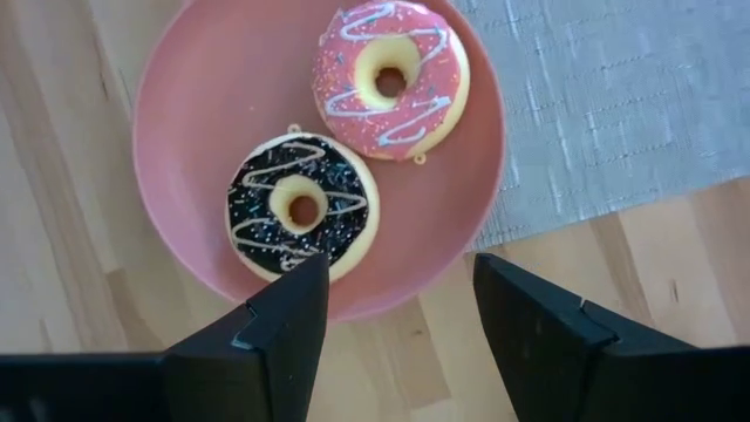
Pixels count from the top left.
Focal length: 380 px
Measured along the approach axis, the fingertips are short of the lighter pink plate at (225, 95) by 13.1 cm.
With respect to the gripper tips, the lateral displacement of the lighter pink plate at (225, 95) is 9.6 cm left.
Ignoring sideways offset, the pink-iced donut at (383, 35) is ahead of the fingertips along the gripper's pointing direction by 11.4 cm.
Centering the claw on the pink-iced donut at (383, 35) means moving it 0.6 cm left and 7.1 cm up.
